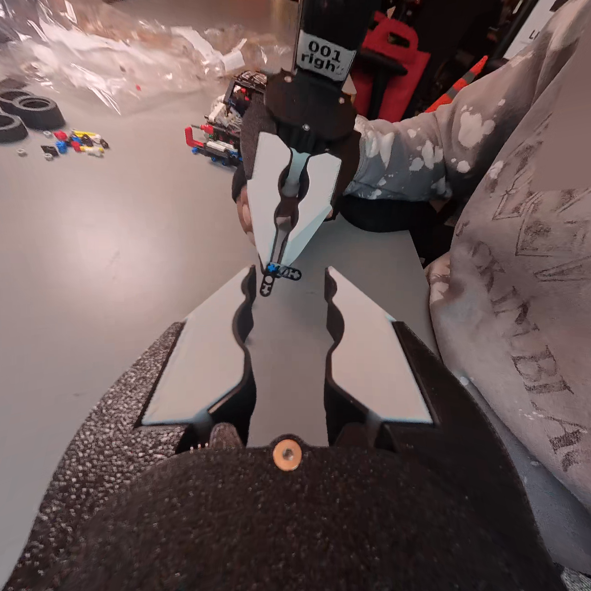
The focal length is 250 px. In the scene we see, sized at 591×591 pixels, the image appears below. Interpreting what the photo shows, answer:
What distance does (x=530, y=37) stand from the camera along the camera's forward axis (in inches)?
17.79

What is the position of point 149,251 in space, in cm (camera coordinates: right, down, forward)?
(-14.6, -4.4, 24.8)

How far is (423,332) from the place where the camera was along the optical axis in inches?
10.31

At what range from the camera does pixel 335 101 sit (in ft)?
0.64

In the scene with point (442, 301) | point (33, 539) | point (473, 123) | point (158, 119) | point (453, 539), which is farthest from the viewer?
point (158, 119)

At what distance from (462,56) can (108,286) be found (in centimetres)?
375.2

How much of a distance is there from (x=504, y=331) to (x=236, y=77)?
0.48 metres

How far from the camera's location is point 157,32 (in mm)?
471

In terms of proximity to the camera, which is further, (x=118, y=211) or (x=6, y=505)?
(x=118, y=211)

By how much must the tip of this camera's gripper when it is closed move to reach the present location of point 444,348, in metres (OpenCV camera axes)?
(0.144, 0.066, 0.087)

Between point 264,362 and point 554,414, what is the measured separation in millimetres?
210

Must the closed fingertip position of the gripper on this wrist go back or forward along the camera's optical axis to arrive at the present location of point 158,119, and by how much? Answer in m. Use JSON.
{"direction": "forward", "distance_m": 0.241}

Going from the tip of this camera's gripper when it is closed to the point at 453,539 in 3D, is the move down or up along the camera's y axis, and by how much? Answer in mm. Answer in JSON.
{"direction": "down", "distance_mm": 55}

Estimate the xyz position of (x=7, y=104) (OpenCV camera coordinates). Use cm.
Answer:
(-36.5, -24.2, 31.4)

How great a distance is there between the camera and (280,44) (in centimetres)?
48.3

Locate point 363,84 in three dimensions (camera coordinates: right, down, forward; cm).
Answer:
(25.0, -77.9, 91.7)

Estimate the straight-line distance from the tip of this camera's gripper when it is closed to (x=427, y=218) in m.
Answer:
0.31

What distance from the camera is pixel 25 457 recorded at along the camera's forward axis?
14.7 cm

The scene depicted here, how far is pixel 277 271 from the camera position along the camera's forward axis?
16.0 centimetres

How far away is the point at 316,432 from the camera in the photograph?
18.7 cm

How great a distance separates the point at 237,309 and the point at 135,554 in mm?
70

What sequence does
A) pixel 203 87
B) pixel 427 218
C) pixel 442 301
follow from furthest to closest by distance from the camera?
pixel 203 87
pixel 427 218
pixel 442 301

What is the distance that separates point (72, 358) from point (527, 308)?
353mm

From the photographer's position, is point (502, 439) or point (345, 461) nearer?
point (345, 461)

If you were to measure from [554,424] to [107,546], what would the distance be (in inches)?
9.82

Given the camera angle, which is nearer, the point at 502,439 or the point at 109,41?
the point at 502,439

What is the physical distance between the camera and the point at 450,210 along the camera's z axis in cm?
43.7
